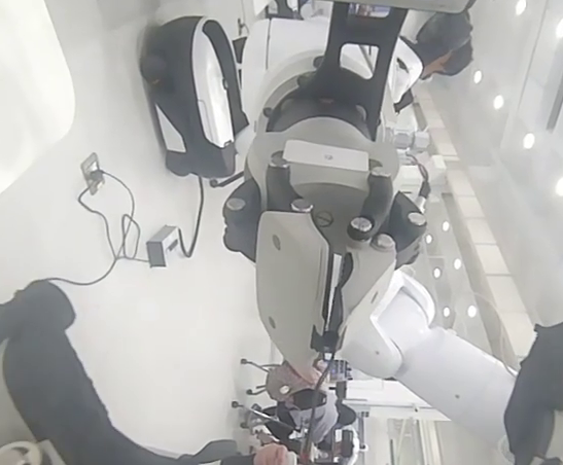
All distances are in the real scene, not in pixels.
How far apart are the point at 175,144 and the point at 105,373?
1.22m

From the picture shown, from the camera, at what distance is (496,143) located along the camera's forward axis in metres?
6.37

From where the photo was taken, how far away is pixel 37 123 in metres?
0.48

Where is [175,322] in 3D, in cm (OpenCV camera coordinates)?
(-58.7, 53.1, 255.2)

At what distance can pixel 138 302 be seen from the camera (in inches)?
84.79

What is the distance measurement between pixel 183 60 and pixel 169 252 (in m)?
0.91

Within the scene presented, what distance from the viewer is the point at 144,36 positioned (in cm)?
235.2

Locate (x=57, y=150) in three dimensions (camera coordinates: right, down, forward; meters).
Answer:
(-0.738, -0.242, 1.659)

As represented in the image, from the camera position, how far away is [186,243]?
273.8 cm

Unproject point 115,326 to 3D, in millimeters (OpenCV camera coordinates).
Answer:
(-695, 420, 1945)

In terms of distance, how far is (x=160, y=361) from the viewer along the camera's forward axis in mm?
2346

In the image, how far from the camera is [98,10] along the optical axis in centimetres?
197.7

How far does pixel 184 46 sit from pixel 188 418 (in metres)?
2.00

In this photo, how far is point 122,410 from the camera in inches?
77.36

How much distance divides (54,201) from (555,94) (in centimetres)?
554.2

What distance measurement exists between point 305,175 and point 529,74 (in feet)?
21.58

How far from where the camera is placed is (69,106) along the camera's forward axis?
52.9 centimetres

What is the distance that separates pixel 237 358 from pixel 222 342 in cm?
39.4
